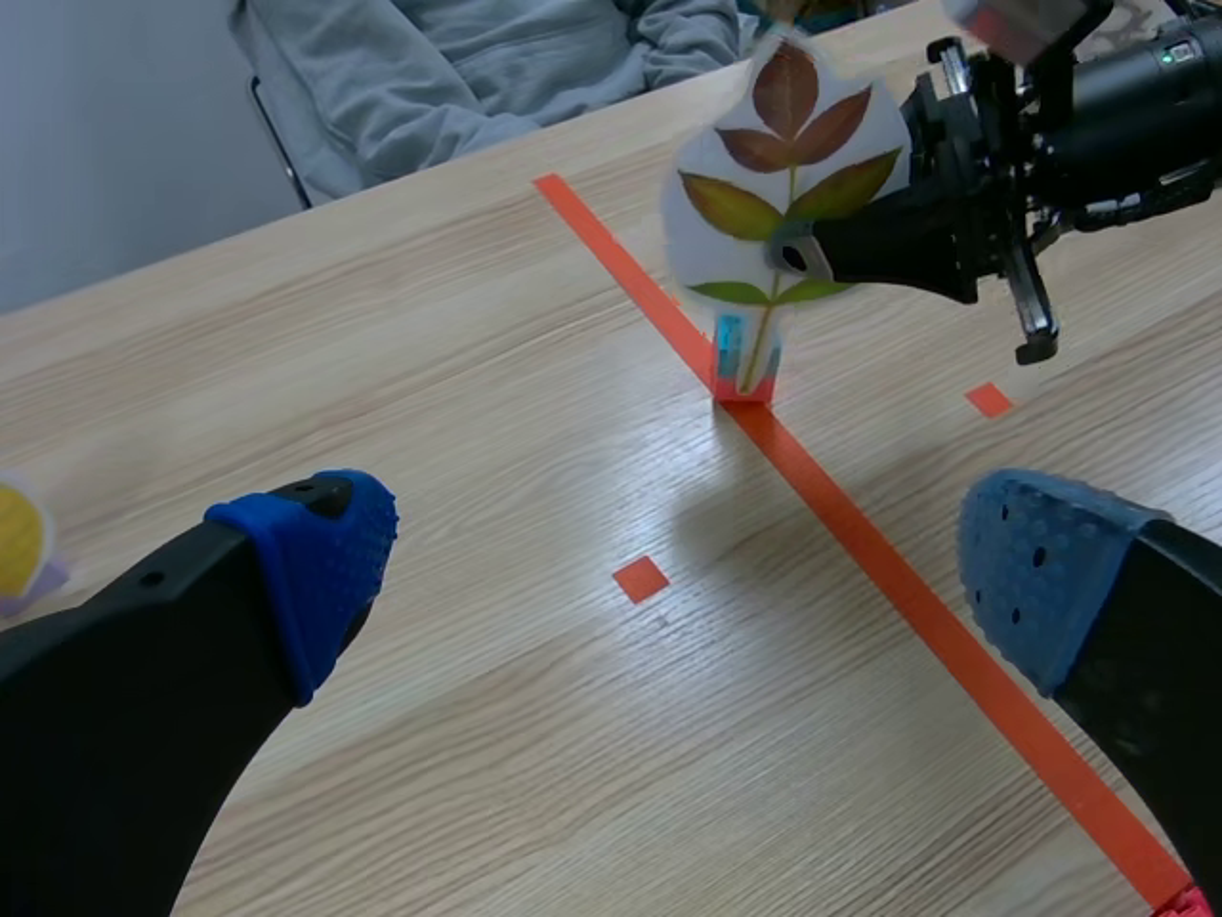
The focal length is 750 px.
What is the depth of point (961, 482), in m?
0.375
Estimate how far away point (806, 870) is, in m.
0.278
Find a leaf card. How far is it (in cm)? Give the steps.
Position in the image: (783, 191)
Edge pixels: (699, 302), (867, 79)
Size in pixels = sqrt((867 - 699)^2 + (302 - 79)^2) = 279 px
Actual size ≈ 10.7 cm
Depth = focal length * actual size / size in pixels = 750 * 10.7 / 279 = 28.8 cm
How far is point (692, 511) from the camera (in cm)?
37.5
